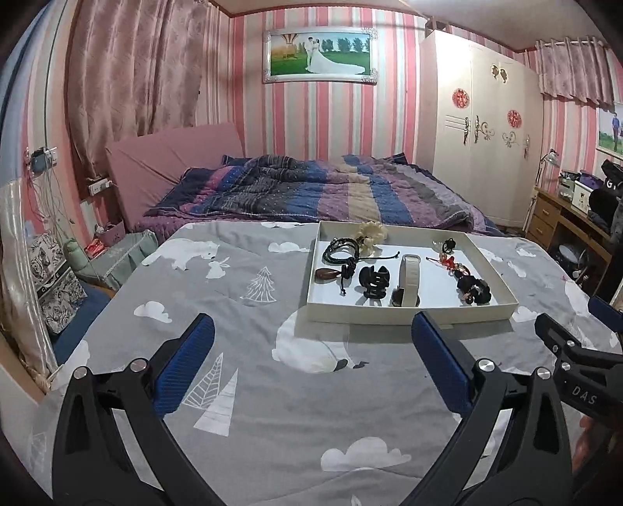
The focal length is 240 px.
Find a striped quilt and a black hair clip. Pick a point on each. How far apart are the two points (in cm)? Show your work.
Striped quilt: at (269, 187), depth ≈ 157.4 cm
Black hair clip: at (375, 281), depth ≈ 32.8 cm
Gap across the image ≈ 59.4 cm
Depth gap = 157.4 - 32.8 = 124.6 cm
Distance = √(gap across the image² + depth gap²) = √(59.4² + 124.6²) = 138.0 cm
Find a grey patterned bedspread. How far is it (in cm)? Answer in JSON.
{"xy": [301, 431], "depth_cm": 17.4}
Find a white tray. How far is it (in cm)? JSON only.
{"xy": [438, 294], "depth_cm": 33.8}
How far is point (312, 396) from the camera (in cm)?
20.8
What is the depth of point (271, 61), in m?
2.213
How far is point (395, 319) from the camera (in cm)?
28.2
